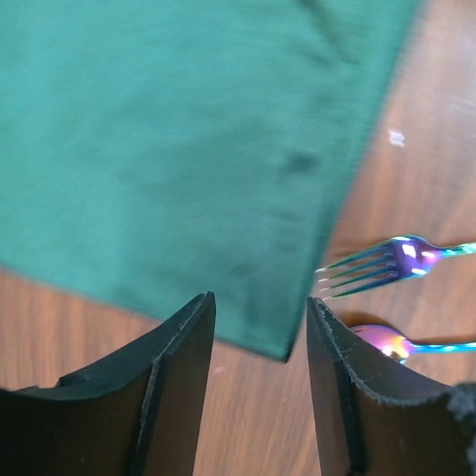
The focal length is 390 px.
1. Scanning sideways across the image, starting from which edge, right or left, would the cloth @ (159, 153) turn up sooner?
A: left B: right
A
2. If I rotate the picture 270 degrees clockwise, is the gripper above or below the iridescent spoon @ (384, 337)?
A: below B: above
A
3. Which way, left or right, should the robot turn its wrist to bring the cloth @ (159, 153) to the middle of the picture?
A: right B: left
B
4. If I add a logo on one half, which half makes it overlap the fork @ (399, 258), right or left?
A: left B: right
B
